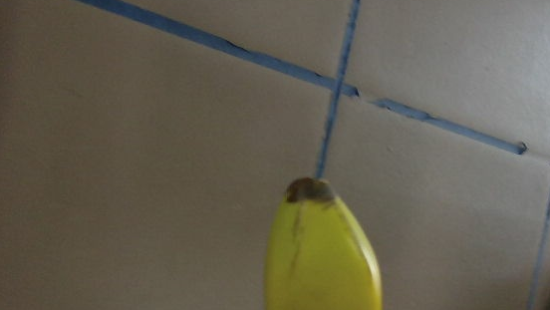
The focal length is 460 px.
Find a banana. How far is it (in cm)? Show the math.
Pixel: (324, 303)
Edges: (265, 276), (380, 276)
Size in pixels = 380 − 265 = 115 px
True size ≈ 3.2 cm
Depth = focal length × true size / size in pixels = 460 × 3.2 / 115 = 12.8 cm
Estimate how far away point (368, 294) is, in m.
0.12
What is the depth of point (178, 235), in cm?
35.8
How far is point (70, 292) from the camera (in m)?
0.32
